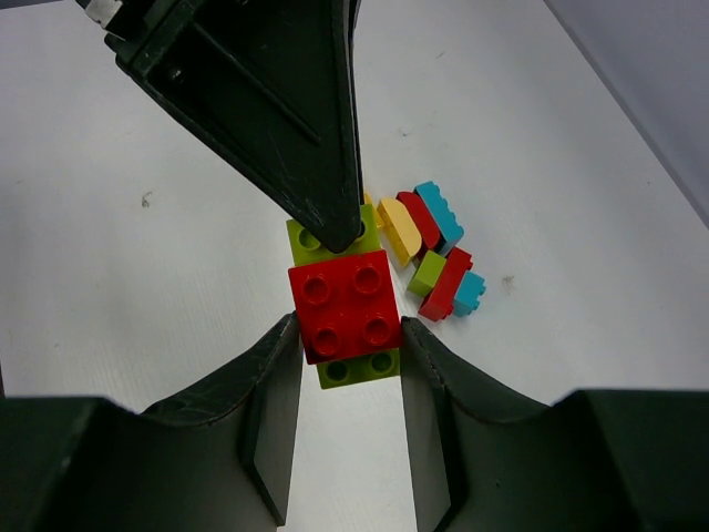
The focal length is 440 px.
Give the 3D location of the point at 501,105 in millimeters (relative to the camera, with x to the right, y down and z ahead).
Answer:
(176, -185, 508)

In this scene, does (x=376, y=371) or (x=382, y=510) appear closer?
(x=376, y=371)

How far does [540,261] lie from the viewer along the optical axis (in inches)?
17.23

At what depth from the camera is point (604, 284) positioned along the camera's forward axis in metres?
0.437

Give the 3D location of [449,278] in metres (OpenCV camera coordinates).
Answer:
(0.086, 0.013, 0.384)

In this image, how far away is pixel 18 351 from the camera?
0.348 meters

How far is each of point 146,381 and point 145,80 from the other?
0.969ft

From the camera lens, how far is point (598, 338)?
415 millimetres

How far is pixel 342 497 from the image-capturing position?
33.8cm

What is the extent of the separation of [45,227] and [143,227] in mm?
84

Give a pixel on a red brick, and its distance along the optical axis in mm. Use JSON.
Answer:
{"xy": [346, 306], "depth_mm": 135}

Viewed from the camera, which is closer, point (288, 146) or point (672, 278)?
point (288, 146)

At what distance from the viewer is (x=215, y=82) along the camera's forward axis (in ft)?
0.425

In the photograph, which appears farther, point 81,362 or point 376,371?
point 81,362

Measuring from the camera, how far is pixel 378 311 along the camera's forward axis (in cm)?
13.5

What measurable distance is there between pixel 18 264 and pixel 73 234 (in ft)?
0.162

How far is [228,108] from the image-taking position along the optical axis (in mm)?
132

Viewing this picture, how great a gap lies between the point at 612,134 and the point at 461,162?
201mm
